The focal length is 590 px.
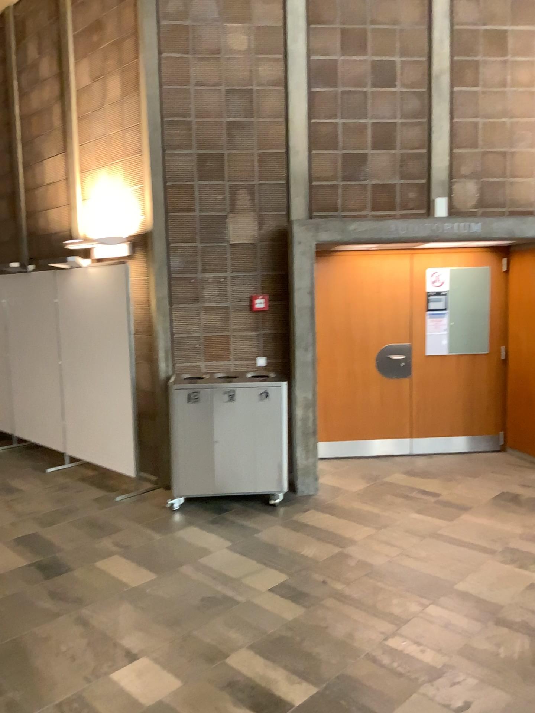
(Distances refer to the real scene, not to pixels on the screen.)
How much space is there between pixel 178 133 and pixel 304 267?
154 cm

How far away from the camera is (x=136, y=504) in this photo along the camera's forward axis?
4672mm

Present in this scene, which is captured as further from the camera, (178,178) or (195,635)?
(178,178)

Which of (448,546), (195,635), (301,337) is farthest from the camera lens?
(301,337)

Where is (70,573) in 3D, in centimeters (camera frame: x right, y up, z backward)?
(-118, -135, -354)

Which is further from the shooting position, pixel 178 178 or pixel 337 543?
pixel 178 178

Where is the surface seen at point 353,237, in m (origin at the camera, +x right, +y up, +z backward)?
(0.72, 0.92, -4.86)

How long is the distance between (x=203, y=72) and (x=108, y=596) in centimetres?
399

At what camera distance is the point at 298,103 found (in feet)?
16.0

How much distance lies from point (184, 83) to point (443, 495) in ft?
13.0

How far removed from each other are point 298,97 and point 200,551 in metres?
3.62

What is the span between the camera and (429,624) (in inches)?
116

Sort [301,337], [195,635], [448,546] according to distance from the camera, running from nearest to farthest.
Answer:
1. [195,635]
2. [448,546]
3. [301,337]

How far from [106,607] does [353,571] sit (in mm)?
1422

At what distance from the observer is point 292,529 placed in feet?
13.6

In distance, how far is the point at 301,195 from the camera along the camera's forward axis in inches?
191

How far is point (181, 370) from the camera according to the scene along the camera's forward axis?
495 cm

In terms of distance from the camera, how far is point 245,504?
4656 mm

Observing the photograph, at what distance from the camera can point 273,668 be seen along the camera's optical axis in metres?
2.62

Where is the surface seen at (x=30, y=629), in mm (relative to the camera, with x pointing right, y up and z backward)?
(-1179, -1405, -2957)

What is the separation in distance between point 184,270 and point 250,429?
4.80ft

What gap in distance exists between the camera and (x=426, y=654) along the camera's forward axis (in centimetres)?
269
